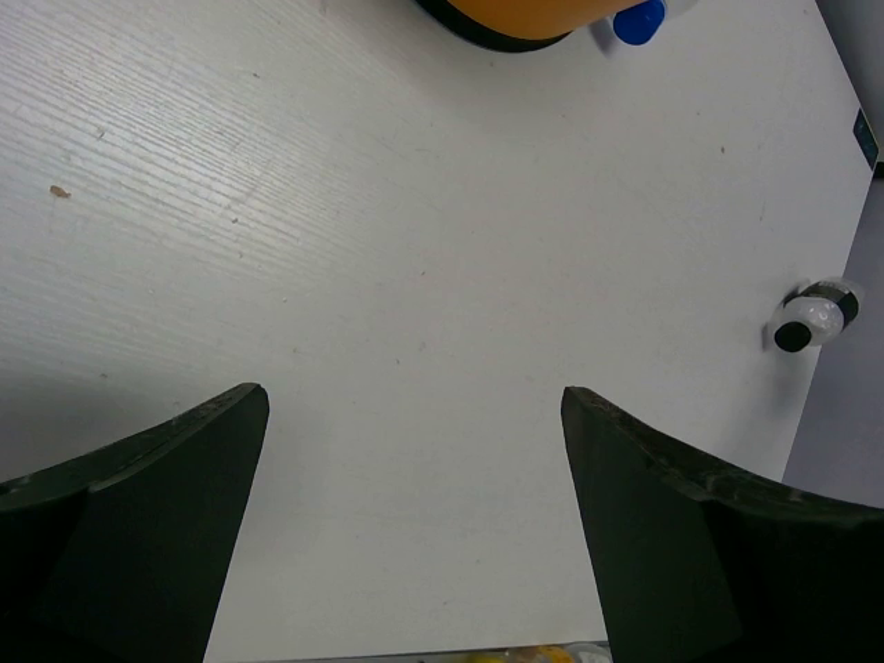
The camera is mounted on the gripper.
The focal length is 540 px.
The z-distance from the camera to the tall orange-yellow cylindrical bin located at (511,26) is 309 mm.
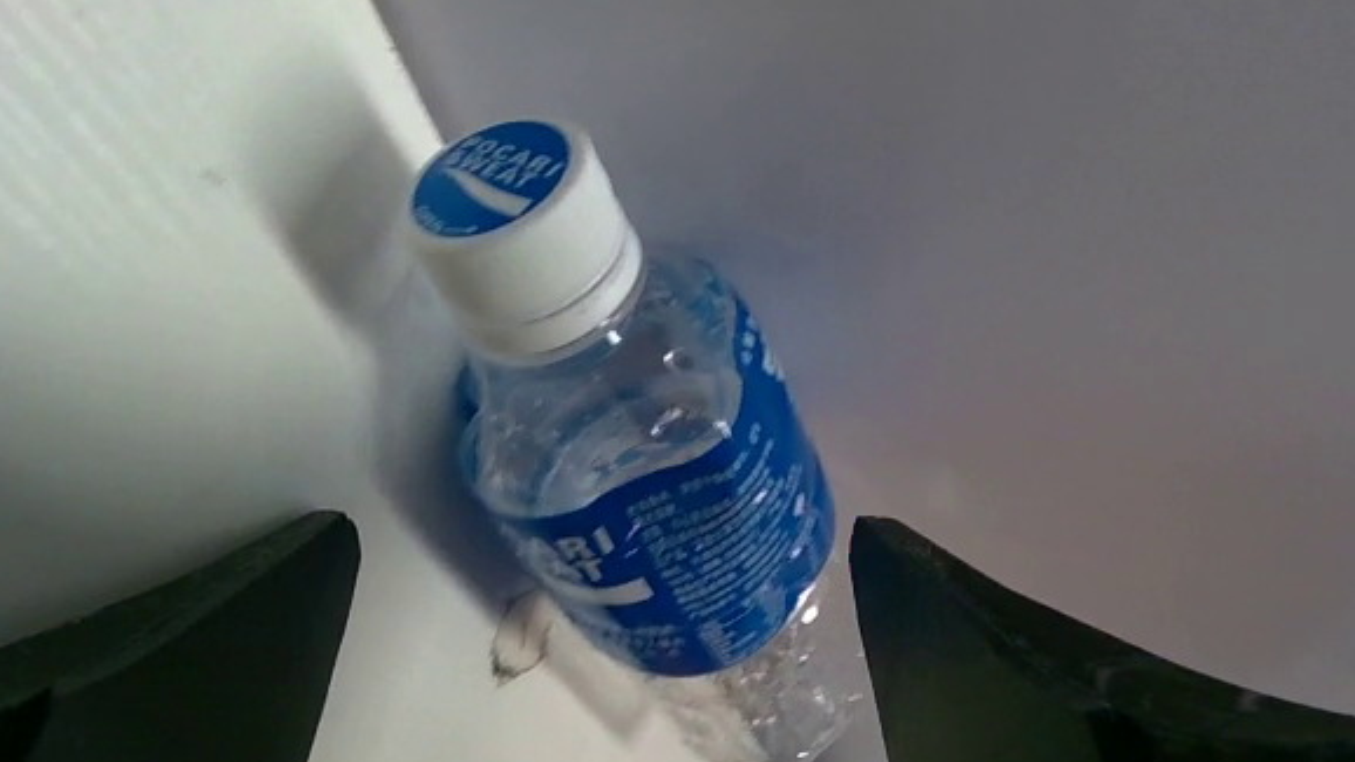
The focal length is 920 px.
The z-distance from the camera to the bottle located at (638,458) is 148 mm.
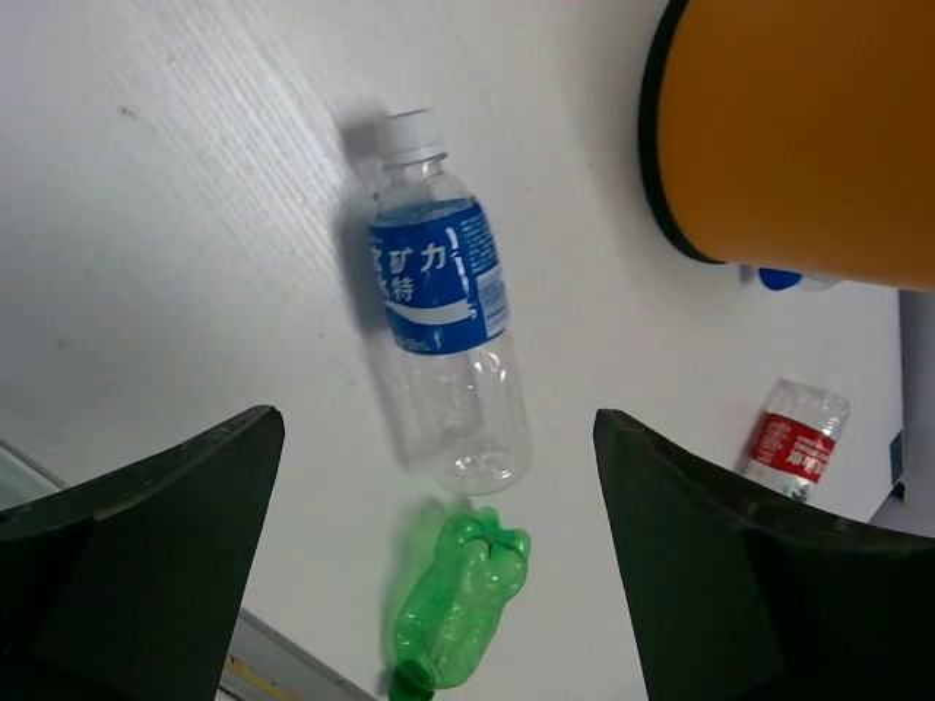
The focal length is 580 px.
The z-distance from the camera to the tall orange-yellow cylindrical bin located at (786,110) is 309 mm.
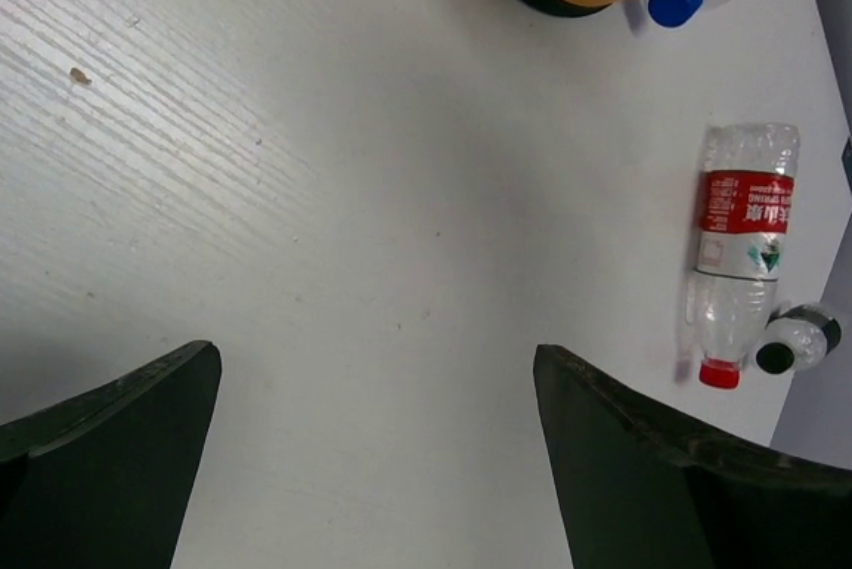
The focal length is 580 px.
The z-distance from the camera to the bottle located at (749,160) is 468 mm.
